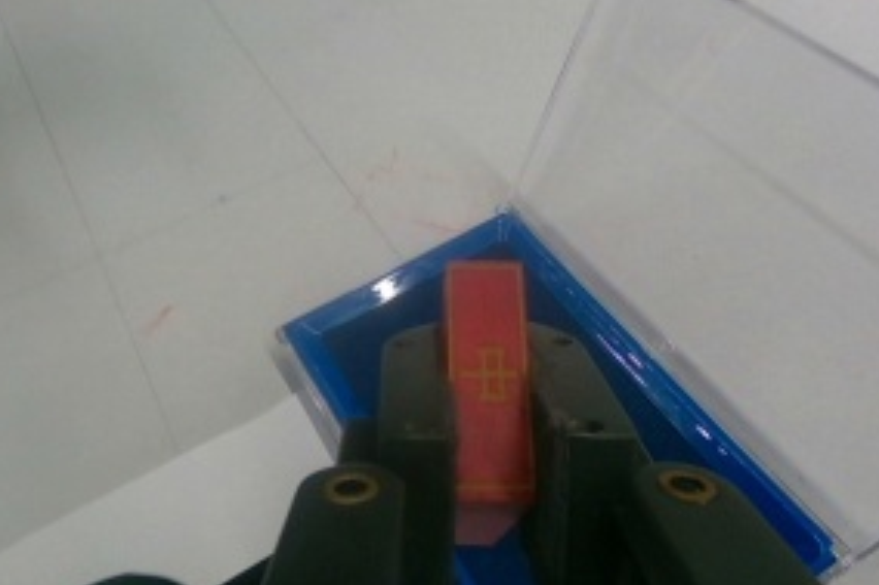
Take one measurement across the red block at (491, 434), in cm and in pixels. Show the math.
Physical size ≈ 4.0 cm
Edges: (483, 264), (496, 539)
Apparent size = √((496 - 483)² + (539 - 264)²) = 275 px
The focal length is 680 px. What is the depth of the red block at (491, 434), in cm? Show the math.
Distance = focal length × physical size / apparent size = 680 × 4.0 / 275 = 9.9 cm
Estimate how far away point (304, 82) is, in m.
0.290
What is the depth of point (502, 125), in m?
0.266
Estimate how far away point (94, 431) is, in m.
0.205
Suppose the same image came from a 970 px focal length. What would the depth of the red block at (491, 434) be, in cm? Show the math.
Distance = focal length × physical size / apparent size = 970 × 4.0 / 275 = 14.1 cm
